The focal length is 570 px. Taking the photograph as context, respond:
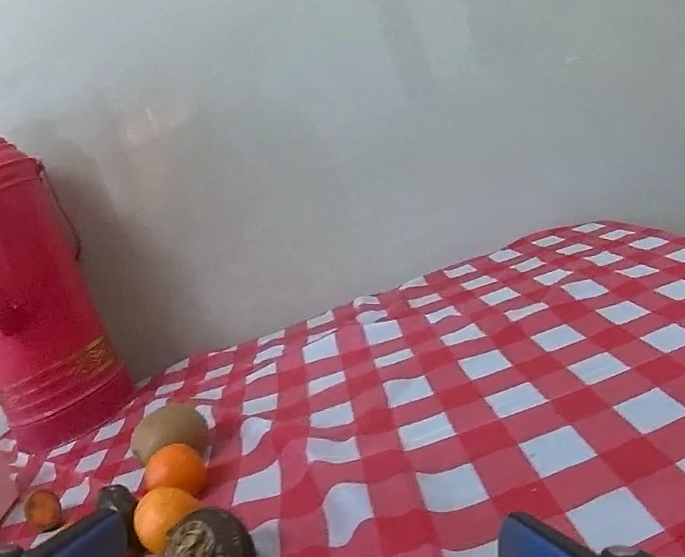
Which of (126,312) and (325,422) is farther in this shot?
(126,312)

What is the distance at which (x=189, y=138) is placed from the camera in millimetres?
628

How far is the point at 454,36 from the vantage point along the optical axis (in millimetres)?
628

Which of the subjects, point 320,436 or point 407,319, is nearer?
point 320,436

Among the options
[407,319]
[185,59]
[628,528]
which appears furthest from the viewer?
[185,59]

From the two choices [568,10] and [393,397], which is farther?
[568,10]

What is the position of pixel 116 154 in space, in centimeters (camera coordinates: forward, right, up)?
(62.4, -25.7, 15.1)

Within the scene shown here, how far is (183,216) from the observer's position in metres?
0.642

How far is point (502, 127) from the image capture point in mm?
649

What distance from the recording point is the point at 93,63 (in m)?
0.604

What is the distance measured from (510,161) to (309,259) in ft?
0.868

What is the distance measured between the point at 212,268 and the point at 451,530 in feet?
1.592

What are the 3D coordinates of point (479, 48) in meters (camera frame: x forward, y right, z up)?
(0.632, 0.161, 0.276)

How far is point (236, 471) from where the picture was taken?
0.347 metres

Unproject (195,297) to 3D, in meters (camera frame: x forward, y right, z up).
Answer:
(0.657, -0.170, -0.020)

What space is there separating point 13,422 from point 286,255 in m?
0.354

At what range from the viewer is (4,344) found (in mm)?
493

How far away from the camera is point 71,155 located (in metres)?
0.620

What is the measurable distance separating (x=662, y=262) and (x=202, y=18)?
1.772 ft

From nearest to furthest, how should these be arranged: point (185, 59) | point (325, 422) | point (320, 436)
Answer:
point (320, 436)
point (325, 422)
point (185, 59)

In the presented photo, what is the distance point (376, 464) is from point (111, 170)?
0.494 meters

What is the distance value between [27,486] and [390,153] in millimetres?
511

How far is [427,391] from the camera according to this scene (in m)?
0.373
